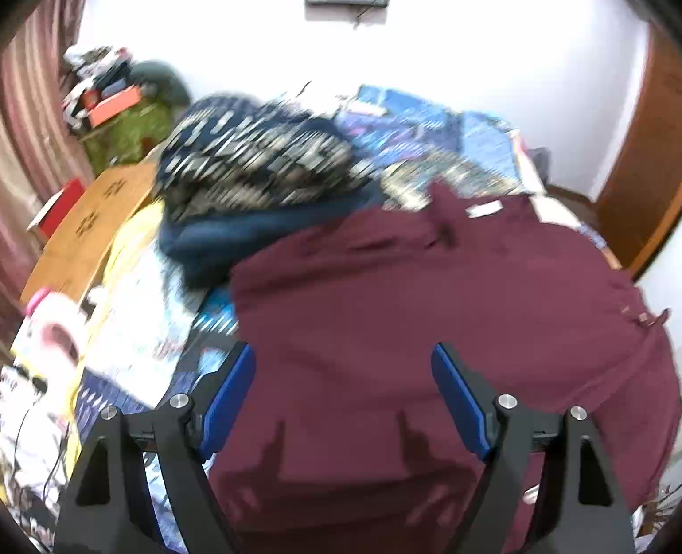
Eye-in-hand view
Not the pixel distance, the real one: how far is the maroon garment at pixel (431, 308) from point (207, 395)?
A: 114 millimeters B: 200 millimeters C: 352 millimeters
B
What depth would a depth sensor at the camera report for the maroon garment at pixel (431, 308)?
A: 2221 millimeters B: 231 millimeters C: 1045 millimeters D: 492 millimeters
B
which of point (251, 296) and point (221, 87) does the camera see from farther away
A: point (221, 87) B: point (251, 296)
A
